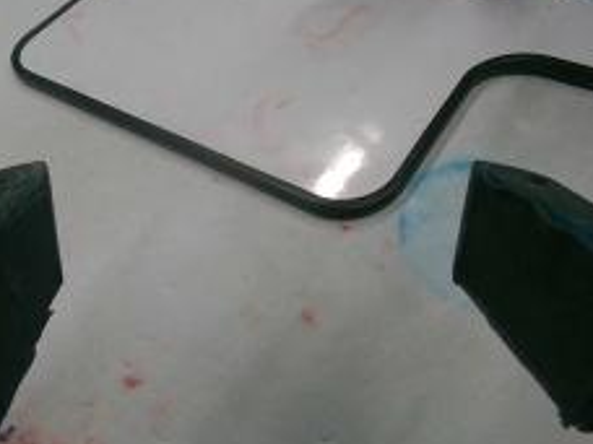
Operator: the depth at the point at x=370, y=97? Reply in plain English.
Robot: The estimated depth of the point at x=370, y=97 from the camera is 18.2 centimetres.
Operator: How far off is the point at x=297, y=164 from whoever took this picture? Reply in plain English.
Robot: The point at x=297, y=164 has a depth from the camera of 16.8 centimetres.
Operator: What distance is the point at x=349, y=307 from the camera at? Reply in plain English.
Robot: The camera sees the point at x=349, y=307 at a depth of 14.3 centimetres.
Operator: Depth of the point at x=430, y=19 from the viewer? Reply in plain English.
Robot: The distance from the camera to the point at x=430, y=19 comes out to 20.3 centimetres.
